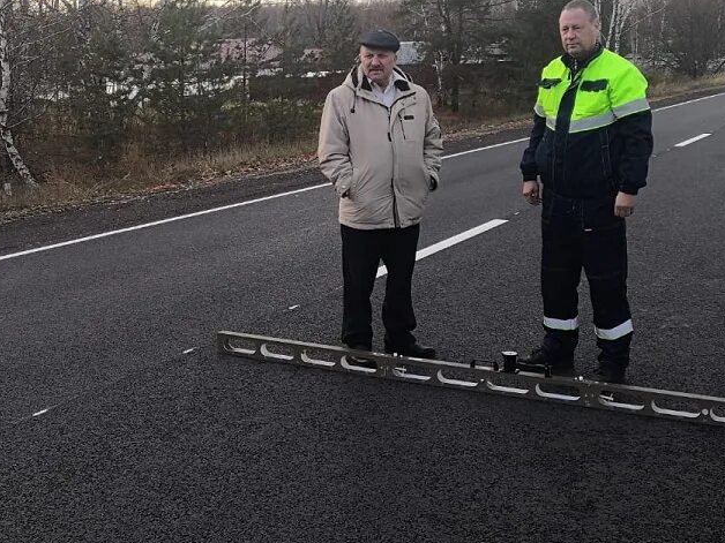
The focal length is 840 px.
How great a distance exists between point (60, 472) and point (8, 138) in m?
12.3

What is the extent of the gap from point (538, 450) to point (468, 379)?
87cm

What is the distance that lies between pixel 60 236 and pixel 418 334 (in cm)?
536

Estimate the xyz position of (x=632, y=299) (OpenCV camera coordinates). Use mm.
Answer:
(2111, 212, 6550)

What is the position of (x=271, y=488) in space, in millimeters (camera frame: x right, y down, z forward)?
(-402, 962, 3771)

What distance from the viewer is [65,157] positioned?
16.9m

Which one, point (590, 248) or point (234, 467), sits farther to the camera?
point (590, 248)

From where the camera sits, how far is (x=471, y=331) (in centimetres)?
588

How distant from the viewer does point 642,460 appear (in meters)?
3.98

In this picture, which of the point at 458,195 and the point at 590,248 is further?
the point at 458,195

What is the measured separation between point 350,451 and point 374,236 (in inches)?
66.1

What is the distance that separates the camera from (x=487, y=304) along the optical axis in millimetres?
6490

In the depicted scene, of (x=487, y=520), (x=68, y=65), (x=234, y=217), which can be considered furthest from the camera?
(x=68, y=65)

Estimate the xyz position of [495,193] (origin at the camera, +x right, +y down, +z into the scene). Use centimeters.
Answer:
(188, -111, 1171)

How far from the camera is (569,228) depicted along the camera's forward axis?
4923mm

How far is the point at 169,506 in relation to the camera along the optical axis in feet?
11.9

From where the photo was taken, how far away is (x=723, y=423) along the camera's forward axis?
14.2 ft

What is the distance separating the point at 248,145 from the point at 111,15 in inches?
155

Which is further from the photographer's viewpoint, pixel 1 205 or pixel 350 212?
pixel 1 205

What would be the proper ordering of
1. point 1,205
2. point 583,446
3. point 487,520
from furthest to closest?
point 1,205
point 583,446
point 487,520

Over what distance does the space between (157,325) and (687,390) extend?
3.60 m

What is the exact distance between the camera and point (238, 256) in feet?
26.9

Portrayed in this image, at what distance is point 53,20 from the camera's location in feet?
50.0
